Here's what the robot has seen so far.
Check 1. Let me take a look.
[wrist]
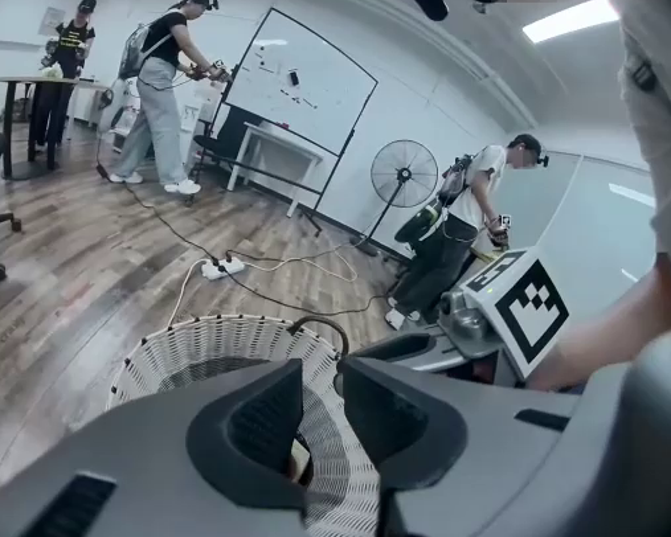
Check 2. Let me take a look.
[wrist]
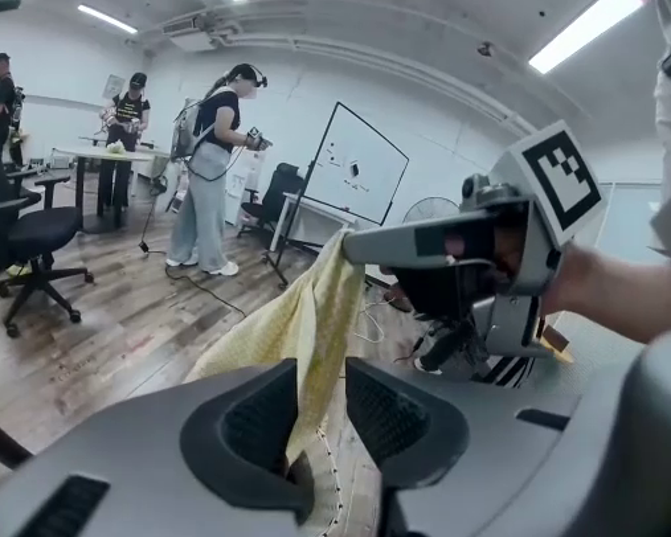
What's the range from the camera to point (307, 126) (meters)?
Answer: 2.47m from the camera.
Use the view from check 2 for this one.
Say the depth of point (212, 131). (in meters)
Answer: The depth is 1.01m.
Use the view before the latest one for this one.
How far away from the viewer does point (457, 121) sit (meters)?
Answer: Point (457, 121) sits about 2.23m away.
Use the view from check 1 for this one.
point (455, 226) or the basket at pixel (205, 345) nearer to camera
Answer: The basket at pixel (205, 345) is closer to the camera.
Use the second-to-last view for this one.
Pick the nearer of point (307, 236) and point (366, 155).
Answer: Going with point (307, 236).
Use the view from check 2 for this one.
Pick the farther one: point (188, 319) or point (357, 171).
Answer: It's point (357, 171).
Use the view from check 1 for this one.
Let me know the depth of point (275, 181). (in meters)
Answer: 2.51m, roughly.
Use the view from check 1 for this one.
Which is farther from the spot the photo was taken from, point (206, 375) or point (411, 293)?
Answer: Point (411, 293), by depth.
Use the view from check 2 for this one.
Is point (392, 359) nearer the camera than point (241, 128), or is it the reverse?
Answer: Point (392, 359) is nearer.
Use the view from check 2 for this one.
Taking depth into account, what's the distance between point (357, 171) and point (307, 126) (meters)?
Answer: I get 1.34m.
